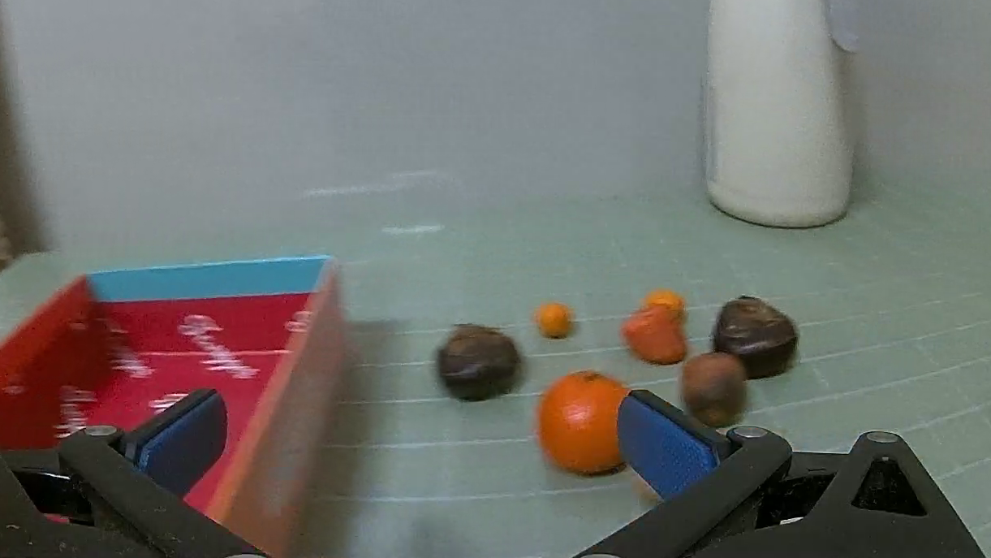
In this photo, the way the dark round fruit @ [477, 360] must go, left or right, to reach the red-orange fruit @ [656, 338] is right.
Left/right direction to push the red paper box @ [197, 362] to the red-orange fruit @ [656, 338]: right.
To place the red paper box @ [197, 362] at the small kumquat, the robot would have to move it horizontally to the right in the image.
